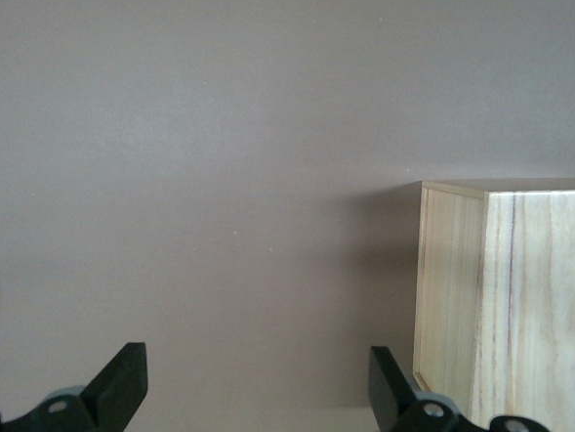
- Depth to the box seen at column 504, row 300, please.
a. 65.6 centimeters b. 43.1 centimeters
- b. 43.1 centimeters
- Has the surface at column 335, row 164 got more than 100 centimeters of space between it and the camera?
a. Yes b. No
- b. No
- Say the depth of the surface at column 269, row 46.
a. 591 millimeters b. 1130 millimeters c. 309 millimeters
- a. 591 millimeters
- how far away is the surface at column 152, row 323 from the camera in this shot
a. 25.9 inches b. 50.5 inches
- a. 25.9 inches
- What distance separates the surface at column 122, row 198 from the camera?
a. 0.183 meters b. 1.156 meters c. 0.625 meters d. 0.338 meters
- c. 0.625 meters
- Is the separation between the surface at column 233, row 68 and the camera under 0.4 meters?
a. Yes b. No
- b. No
